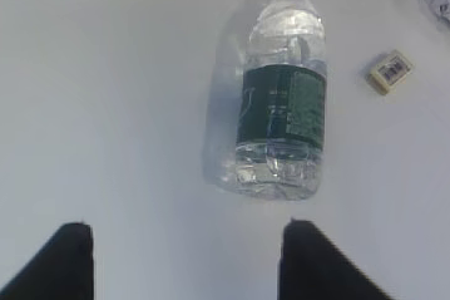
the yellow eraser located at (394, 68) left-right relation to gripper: right
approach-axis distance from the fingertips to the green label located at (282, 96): 28.7cm
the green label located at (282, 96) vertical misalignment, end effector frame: down: 7.1cm
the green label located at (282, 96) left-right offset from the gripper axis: right: 6.7cm
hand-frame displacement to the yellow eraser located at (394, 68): right: 16.4cm, down: 7.4cm, forward: 35.7cm
